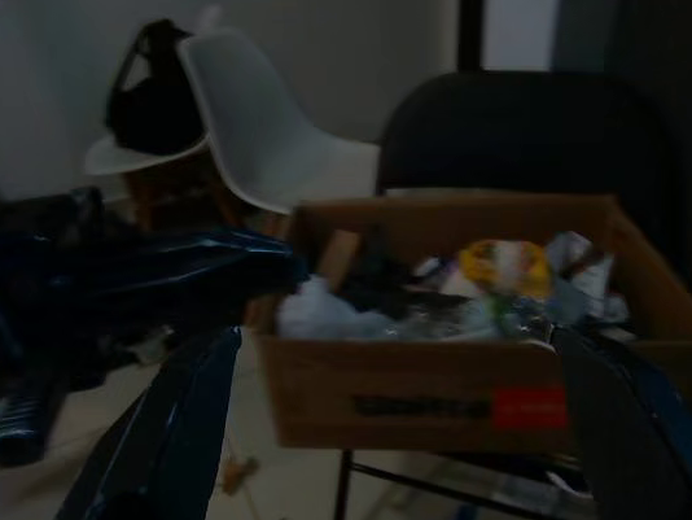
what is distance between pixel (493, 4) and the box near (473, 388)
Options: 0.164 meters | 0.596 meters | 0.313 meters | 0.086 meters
0.596 meters
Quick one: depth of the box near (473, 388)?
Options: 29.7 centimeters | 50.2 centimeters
50.2 centimeters
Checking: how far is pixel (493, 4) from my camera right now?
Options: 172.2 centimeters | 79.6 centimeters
79.6 centimeters
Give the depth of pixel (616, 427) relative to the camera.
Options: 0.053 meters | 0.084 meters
0.084 meters
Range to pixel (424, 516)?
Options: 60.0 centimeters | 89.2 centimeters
89.2 centimeters
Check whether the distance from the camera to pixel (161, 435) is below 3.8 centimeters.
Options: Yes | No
No
